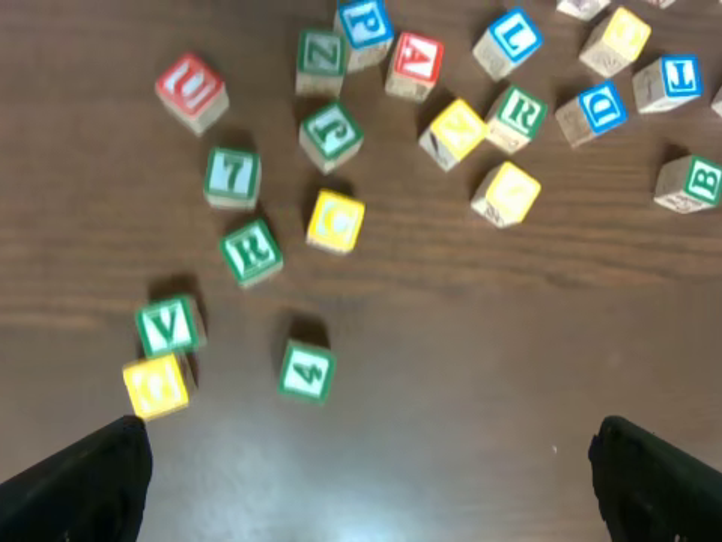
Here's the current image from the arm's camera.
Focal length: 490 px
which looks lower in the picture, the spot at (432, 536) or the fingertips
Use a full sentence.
The spot at (432, 536) is lower in the picture.
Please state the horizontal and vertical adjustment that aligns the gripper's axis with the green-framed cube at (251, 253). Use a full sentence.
In the gripper's frame, pointing the fingers straight at the green-framed cube at (251, 253) calls for a shift of 6.9 centimetres to the left and 4.8 centimetres down.
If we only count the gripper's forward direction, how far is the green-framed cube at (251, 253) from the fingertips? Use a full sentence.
To be level with the green-framed cube at (251, 253), the gripper must still advance 19.8 centimetres.
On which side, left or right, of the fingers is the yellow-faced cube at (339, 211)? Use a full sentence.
The yellow-faced cube at (339, 211) is positioned to the gripper's left.
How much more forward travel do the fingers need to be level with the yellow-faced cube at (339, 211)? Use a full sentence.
The forward offset of the yellow-faced cube at (339, 211) from the gripper's fingertips along the tool axis is 21.8 centimetres.
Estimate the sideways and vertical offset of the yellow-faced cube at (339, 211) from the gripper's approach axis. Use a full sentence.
The sideways and vertical offset from the gripper's axis to the yellow-faced cube at (339, 211) is 1.7 centimetres to the left and 2.8 centimetres down.
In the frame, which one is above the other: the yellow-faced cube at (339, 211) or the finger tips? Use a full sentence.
The yellow-faced cube at (339, 211) appears above the finger tips in the frame.
